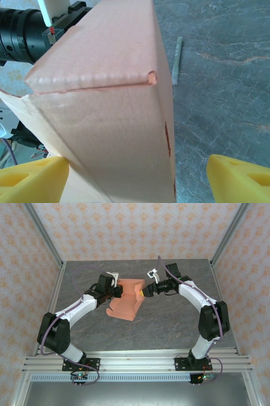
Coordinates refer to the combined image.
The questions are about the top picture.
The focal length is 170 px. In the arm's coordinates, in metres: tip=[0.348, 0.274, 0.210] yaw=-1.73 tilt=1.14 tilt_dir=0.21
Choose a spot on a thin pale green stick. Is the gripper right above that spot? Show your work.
Thin pale green stick: pixel (177, 59)
Spot straight below the gripper: (137, 162)
Error right in the image ~ -0.026 m, ignoring height (the point only appears right of the landing spot because of the viewpoint)
Error up in the image ~ 0.241 m
Image right, in the arm's axes = (cos(yaw), sin(yaw)) = (cos(-1.73), sin(-1.73)) = (-0.159, -0.987)
Image up, in the arm's axes = (-sin(yaw), cos(yaw)) = (0.987, -0.159)
Move = error right * image right + error up * image up = -0.026 * (-0.159, -0.987) + 0.241 * (0.987, -0.159) = (0.242, -0.013) m
Goal = tip + move = (0.348, 0.274) + (0.242, -0.013) = (0.590, 0.261) m
Distance to move = sqrt(0.242**2 + (-0.013)**2) = 0.242 m
Lined up (within 0.02 m)? 0.242 >= 0.02, so no
